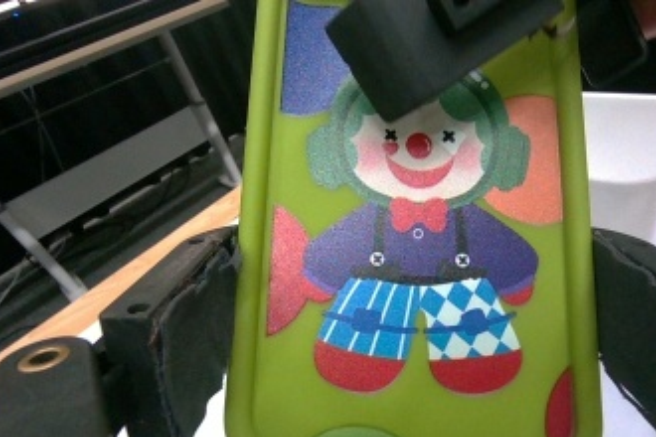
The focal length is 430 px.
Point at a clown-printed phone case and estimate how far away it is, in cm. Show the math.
Pixel: (414, 366)
Opposite edges: (241, 237), (587, 237)
Size in pixels = 587 − 241 = 346 px
Physical size ≈ 6.6 cm
Distance from the camera = focal length × physical size ÷ size in pixels = 430 × 6.6 ÷ 346 = 8.2 cm
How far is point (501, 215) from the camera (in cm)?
8.5
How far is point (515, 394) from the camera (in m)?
0.079
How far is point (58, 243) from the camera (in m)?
1.912
